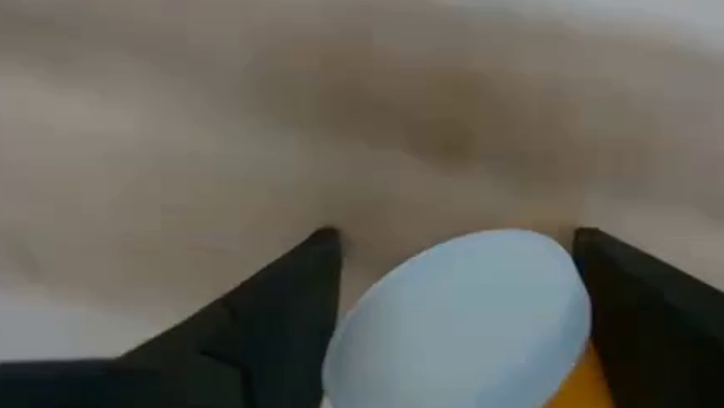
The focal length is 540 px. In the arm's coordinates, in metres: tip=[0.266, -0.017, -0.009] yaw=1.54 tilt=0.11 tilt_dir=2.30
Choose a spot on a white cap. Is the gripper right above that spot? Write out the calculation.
White cap: pixel (459, 340)
Spot straight below the gripper: (454, 256)
Error right in the image: about -0.002 m
Error up in the image: about -0.010 m
Image right, in the arm's axes = (cos(yaw), sin(yaw)) = (cos(1.54), sin(1.54)) = (0.031, 1.000)
Image up, in the arm's axes = (-sin(yaw), cos(yaw)) = (-1.000, 0.031)
Move = error right * image right + error up * image up = -0.002 * (0.031, 1.000) + (-0.010) * (-1.000, 0.031) = (0.010, -0.002) m
Target = tip + move = (0.266, -0.017) + (0.010, -0.002) = (0.276, -0.019) m
Length of the move = sqrt(0.010^2 + (-0.002)^2) = 0.010 m
Lined up (within 0.02 m)? 0.010 < 0.02, so yes
